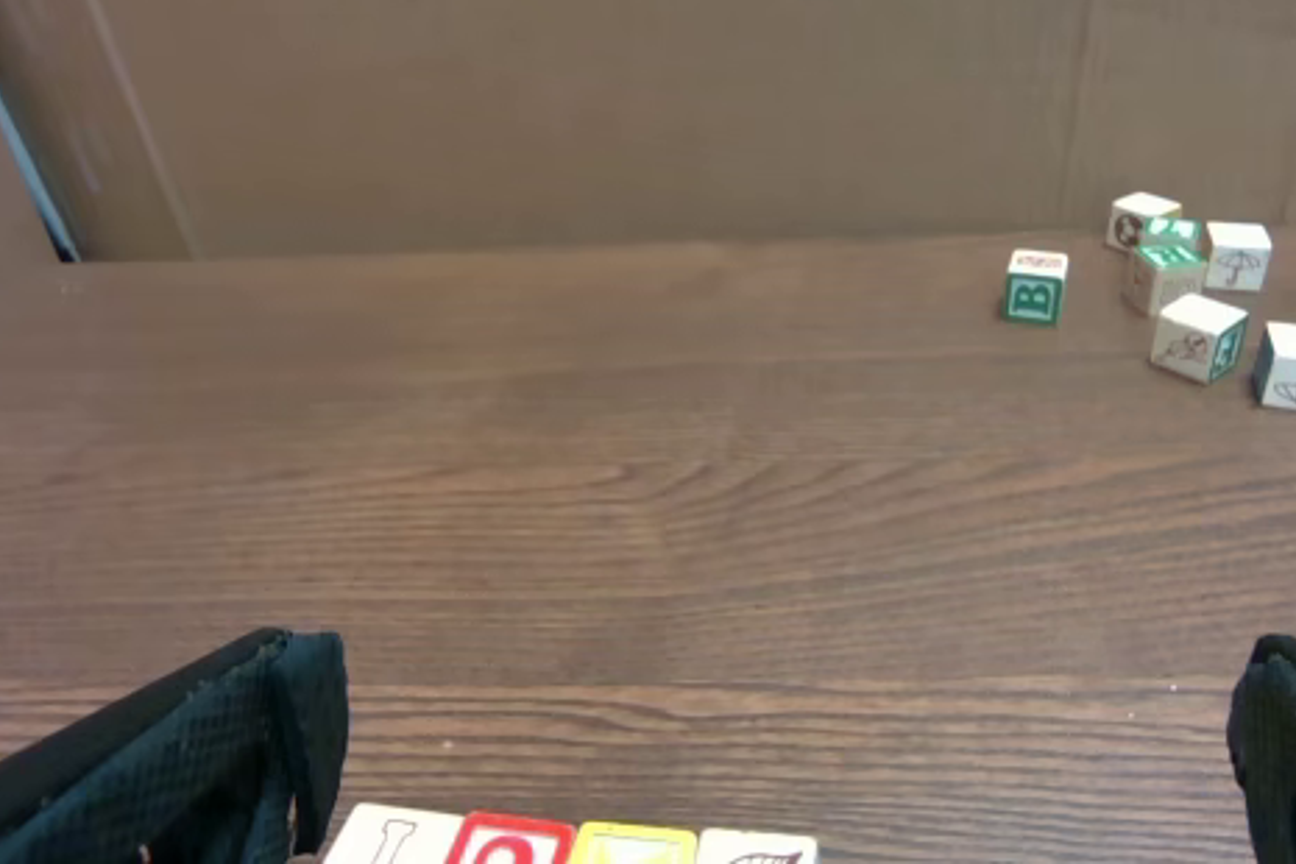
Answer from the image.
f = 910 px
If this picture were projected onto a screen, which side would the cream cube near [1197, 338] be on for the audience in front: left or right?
right
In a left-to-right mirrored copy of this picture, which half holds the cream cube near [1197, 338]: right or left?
left
